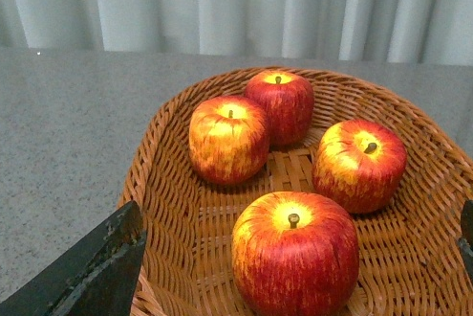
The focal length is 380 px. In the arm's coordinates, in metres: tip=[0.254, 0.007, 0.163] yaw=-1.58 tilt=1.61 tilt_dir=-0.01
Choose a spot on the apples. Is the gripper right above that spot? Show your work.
Apples: pixel (294, 259)
Going straight down, the gripper lands: below the image
Error right in the image: about 0.010 m
Error up in the image: about 0.057 m
Image right, in the arm's axes = (cos(yaw), sin(yaw)) = (cos(-1.58), sin(-1.58)) = (-0.009, -1.000)
Image up, in the arm's axes = (-sin(yaw), cos(yaw)) = (1.000, -0.009)
Move = error right * image right + error up * image up = 0.010 * (-0.009, -1.000) + 0.057 * (1.000, -0.009) = (0.057, -0.011) m
Goal = tip + move = (0.254, 0.007) + (0.057, -0.011) = (0.311, -0.004) m
Length of the move = sqrt(0.057^2 + (-0.011)^2) = 0.058 m
Lined up (within 0.02 m)? 0.058 >= 0.02, so no
